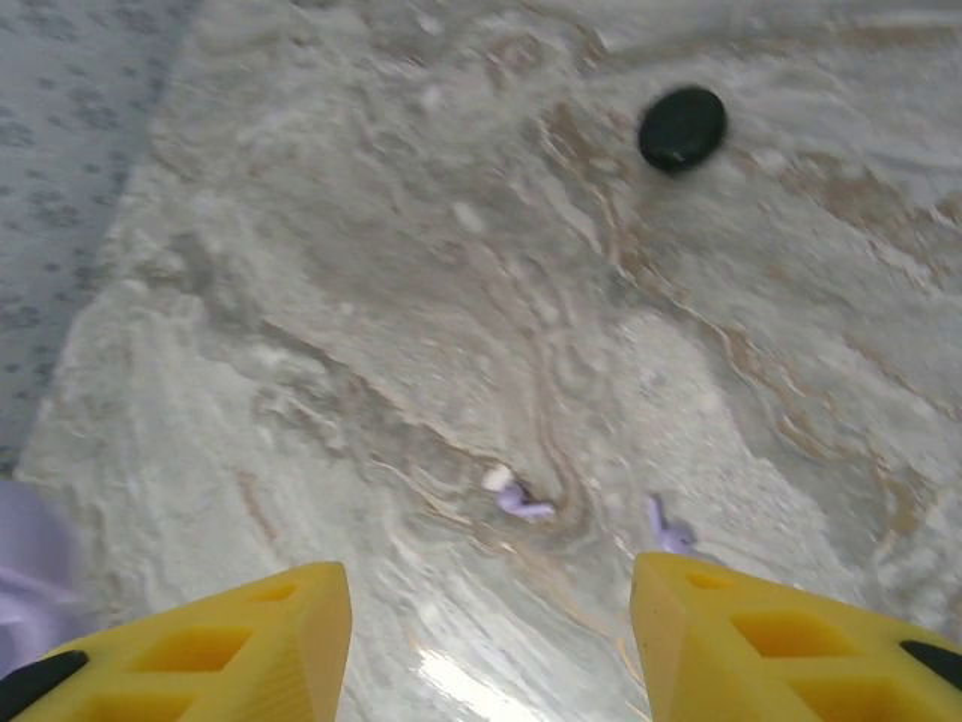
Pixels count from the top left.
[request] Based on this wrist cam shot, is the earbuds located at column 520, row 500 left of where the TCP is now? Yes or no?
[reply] no
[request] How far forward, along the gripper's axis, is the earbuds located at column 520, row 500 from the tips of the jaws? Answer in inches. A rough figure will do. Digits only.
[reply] 8
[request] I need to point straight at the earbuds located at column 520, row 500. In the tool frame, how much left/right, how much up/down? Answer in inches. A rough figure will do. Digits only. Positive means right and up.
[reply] [1, -6]
